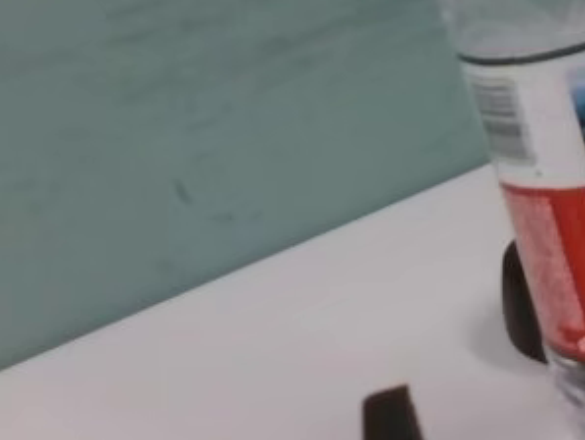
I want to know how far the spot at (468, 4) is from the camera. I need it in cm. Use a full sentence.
Along the camera's viewing axis, the spot at (468, 4) is 30.0 cm out.

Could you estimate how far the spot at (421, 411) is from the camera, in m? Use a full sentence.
The spot at (421, 411) is at a depth of 0.408 m.

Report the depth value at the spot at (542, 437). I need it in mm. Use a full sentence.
The depth of the spot at (542, 437) is 369 mm.

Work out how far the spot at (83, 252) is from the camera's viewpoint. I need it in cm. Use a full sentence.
The distance from the camera to the spot at (83, 252) is 57.6 cm.

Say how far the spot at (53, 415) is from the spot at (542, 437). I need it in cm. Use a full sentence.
The direct distance between the spot at (53, 415) and the spot at (542, 437) works out to 22.4 cm.

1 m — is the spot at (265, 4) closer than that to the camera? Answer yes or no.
yes

